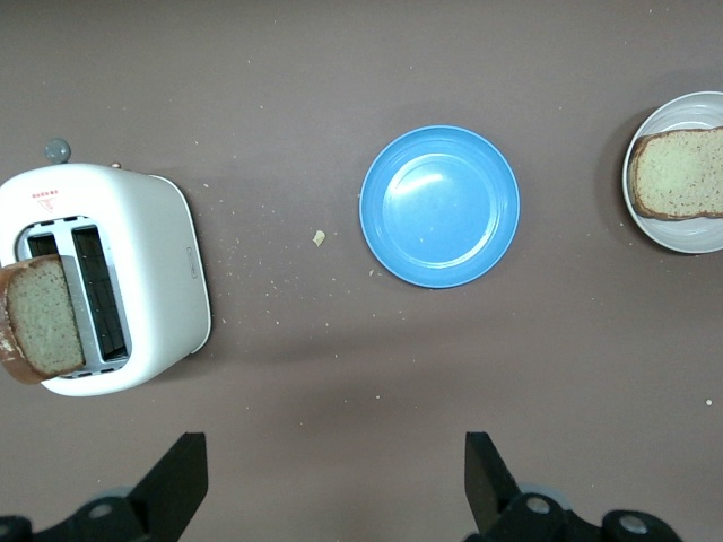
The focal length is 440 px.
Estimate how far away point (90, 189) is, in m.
0.398
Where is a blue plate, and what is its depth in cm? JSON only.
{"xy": [441, 194], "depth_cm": 55.3}
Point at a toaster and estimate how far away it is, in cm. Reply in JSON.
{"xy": [119, 225], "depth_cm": 40.3}
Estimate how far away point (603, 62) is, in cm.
54.9
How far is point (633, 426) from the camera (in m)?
0.598
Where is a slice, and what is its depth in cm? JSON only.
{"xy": [41, 349], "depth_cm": 36.5}
